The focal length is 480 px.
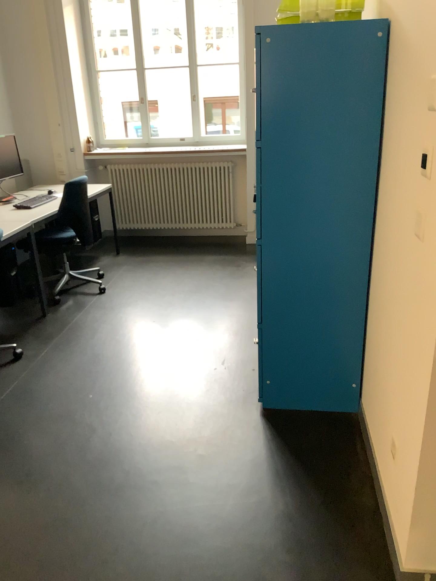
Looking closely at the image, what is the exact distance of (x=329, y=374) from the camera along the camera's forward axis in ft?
7.79

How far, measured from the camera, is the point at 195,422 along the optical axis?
94.7 inches

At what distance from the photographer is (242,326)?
3416 millimetres

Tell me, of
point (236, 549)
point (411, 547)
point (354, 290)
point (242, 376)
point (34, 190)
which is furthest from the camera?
point (34, 190)

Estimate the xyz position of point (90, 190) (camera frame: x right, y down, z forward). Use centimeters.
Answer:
(-119, -88, 458)

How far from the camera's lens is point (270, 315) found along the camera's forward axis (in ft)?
7.50

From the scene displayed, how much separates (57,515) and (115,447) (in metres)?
0.42

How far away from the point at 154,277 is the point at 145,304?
24.3 inches

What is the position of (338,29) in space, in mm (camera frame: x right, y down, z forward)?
(459, -964, 1834)

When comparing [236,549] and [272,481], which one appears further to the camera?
[272,481]

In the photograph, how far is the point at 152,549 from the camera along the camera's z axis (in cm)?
173

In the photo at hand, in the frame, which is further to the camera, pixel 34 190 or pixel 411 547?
pixel 34 190

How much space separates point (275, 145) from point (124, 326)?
6.32 ft

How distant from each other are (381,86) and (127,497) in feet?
6.29

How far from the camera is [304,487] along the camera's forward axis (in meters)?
1.97

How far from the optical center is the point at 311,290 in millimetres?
2227

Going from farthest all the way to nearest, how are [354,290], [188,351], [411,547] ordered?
[188,351], [354,290], [411,547]

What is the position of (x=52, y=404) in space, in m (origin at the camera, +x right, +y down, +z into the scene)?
(-0.88, 0.64, 2.59)

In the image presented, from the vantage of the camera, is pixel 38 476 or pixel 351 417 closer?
pixel 38 476

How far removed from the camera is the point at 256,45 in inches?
74.9

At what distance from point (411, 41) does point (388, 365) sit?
1.07 m

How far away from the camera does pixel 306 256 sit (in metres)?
2.17

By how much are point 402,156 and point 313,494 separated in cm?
132
